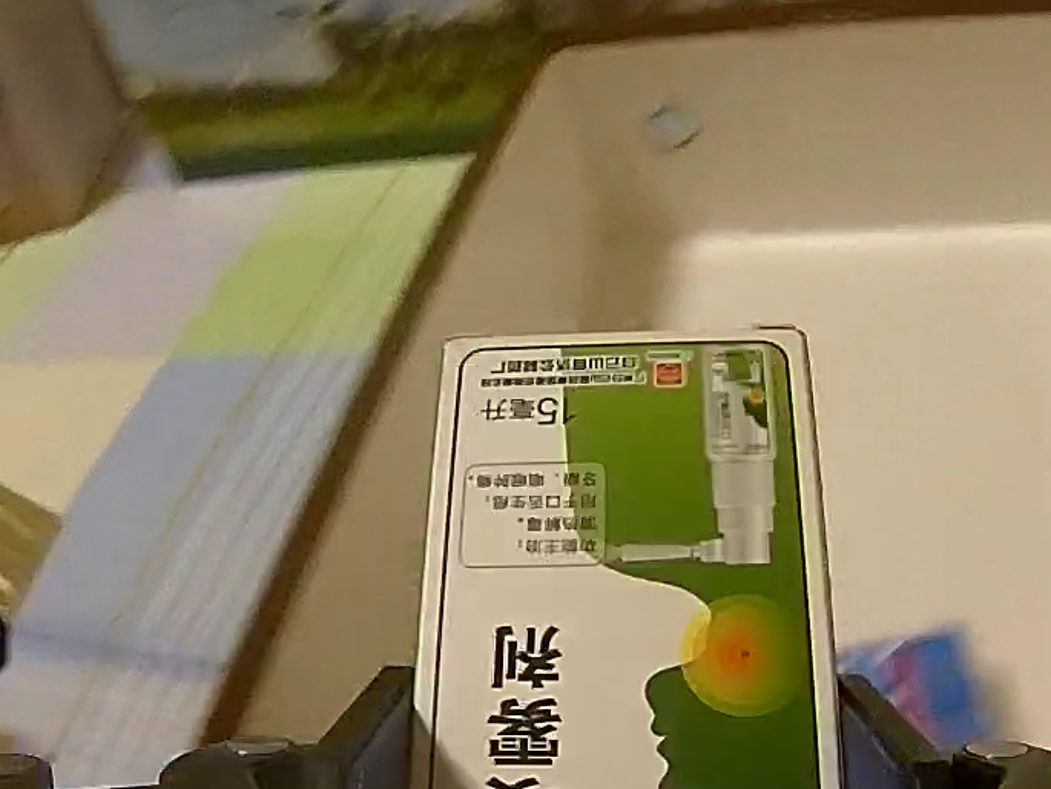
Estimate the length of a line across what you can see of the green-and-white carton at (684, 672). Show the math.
Actual size ≈ 4.8 cm
Edge pixels: (415, 683), (832, 667)
Apparent size = √((832 − 415)² + (683 − 667)²) = 417 px
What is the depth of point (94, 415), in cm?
54.7
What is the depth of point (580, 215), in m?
0.504
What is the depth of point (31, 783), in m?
0.082
